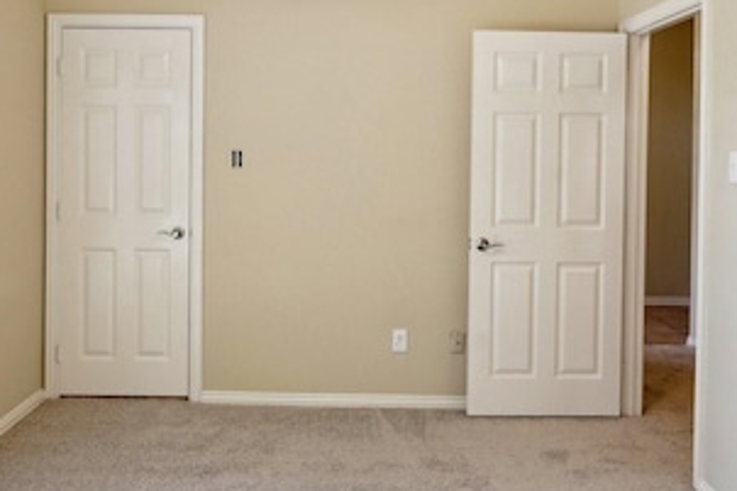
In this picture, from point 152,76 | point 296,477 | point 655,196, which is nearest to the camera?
point 296,477

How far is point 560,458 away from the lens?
316 cm

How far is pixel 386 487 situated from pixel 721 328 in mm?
1433

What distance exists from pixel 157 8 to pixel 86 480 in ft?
7.43

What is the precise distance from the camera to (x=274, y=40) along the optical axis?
11.3 feet

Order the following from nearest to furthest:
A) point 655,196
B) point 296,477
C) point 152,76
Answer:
point 296,477
point 152,76
point 655,196

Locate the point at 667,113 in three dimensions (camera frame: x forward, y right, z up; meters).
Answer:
(6.28, 2.77, 1.26)

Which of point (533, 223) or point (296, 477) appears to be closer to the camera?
point (296, 477)

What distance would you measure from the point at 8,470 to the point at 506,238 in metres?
2.49

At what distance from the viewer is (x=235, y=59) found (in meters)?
3.44

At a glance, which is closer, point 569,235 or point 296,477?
point 296,477

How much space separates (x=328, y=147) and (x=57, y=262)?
5.16 ft

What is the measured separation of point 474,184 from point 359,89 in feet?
2.56

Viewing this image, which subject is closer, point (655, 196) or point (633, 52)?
point (633, 52)

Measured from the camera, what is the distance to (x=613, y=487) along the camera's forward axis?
2914 mm

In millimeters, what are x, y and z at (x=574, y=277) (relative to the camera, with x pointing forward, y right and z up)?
(3543, 1047, -140)

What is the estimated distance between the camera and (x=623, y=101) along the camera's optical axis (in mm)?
3407

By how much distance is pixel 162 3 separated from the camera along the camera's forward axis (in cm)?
338

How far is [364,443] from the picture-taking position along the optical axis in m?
3.26

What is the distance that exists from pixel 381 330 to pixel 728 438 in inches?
64.5

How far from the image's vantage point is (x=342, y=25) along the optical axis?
3.44 m

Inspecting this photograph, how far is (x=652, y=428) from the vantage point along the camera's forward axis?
3519mm

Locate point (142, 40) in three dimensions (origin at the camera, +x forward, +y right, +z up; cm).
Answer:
(340, -120, 109)
